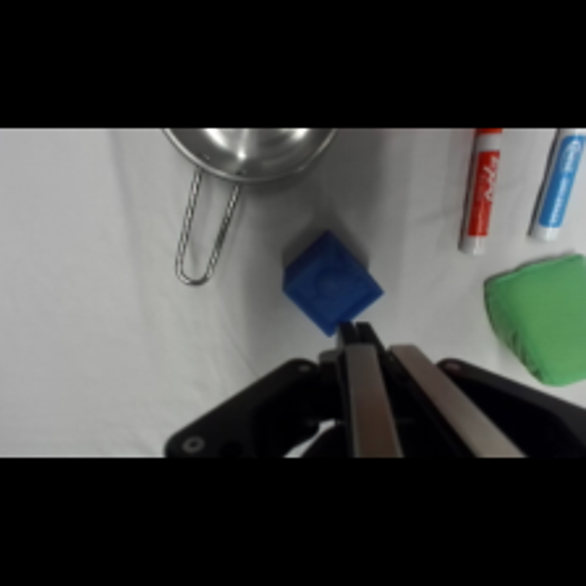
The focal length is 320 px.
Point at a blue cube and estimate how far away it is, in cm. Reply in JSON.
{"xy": [333, 278], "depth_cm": 24.2}
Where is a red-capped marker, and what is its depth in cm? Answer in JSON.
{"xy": [482, 189], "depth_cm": 25.7}
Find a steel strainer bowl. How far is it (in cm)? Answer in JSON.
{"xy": [249, 147], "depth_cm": 25.4}
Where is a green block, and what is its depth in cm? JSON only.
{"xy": [540, 317], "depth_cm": 27.2}
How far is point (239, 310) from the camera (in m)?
0.301
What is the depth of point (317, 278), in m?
0.242
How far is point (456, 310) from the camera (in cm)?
30.5
